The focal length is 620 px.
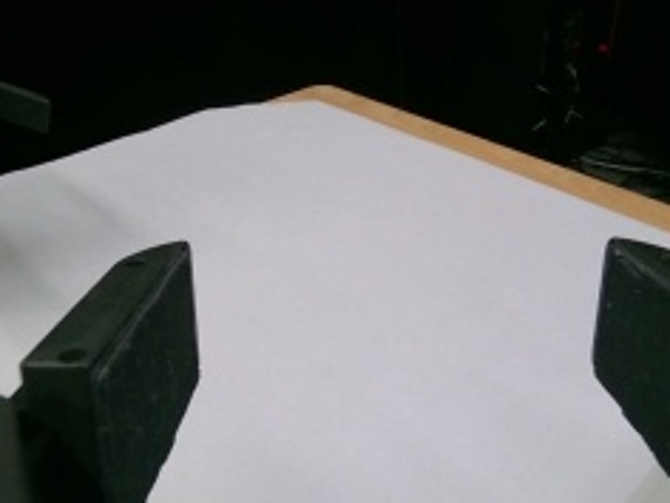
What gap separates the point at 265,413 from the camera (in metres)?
0.333

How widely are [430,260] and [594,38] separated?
71.19 inches

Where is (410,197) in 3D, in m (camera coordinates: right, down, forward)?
(0.063, -0.045, 0.516)

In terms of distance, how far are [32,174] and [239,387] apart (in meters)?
0.347

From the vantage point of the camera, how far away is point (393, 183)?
0.539 meters

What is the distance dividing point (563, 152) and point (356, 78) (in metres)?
0.729

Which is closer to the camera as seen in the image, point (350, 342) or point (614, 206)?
point (350, 342)

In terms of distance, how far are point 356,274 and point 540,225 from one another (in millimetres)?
154

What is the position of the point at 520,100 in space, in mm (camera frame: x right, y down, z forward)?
(515, -416, 1685)

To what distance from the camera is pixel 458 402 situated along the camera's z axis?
1.096 ft

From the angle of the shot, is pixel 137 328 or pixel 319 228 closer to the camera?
pixel 137 328

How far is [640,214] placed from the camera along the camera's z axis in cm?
49.4

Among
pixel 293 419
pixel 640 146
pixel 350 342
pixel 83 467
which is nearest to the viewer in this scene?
pixel 83 467

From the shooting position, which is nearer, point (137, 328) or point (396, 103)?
point (137, 328)

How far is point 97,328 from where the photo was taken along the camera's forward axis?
0.071 meters

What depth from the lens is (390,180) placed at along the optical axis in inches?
21.34

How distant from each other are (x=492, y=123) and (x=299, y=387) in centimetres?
152.7

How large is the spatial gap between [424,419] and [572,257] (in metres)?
0.186

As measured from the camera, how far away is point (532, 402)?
0.332 metres

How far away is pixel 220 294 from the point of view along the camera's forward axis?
1.370ft

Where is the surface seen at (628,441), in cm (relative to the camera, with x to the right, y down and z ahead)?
(14.8, 9.5, 30.8)

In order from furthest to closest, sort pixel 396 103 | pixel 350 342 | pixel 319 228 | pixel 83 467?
1. pixel 396 103
2. pixel 319 228
3. pixel 350 342
4. pixel 83 467

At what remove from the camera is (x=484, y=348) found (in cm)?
36.7
